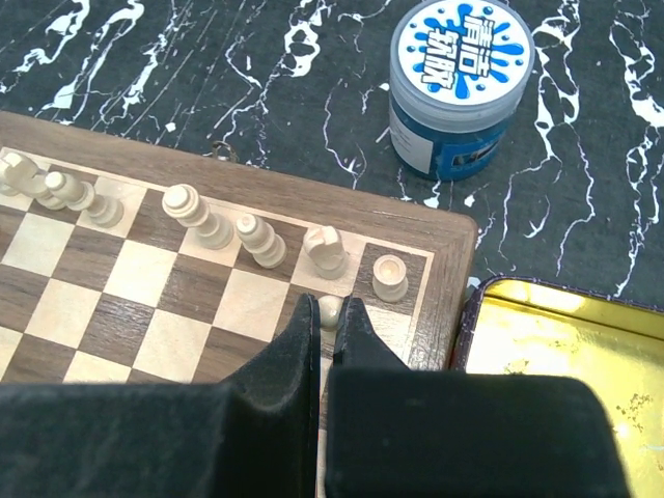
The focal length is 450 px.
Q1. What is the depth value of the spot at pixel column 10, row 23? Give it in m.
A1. 0.329

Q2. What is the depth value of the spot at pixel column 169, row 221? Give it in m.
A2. 0.240

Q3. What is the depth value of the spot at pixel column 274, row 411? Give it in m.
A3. 0.046

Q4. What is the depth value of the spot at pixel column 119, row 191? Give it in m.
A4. 0.249

